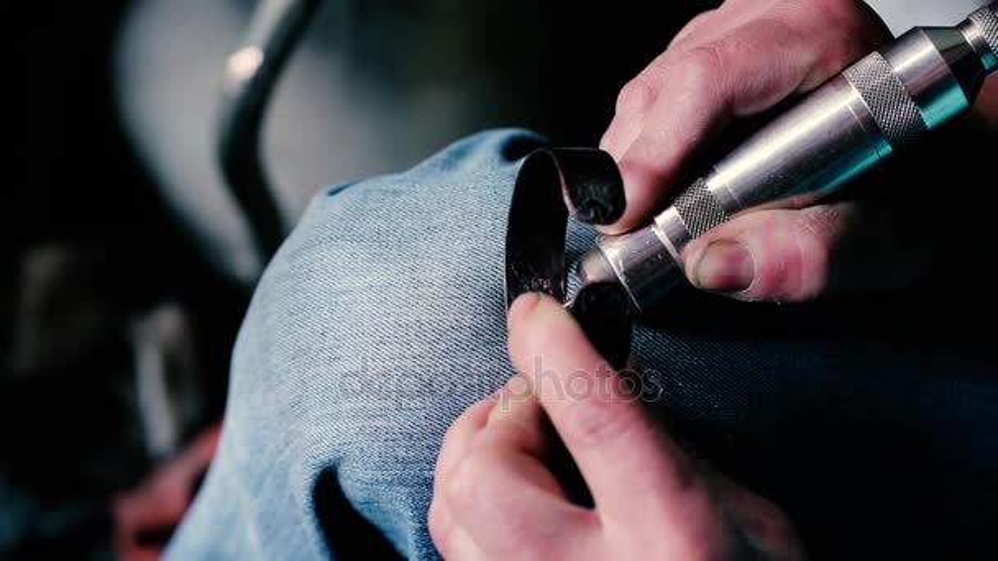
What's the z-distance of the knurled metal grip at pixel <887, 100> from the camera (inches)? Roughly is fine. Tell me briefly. The knurled metal grip at pixel <887, 100> appears at a camera distance of 14in.
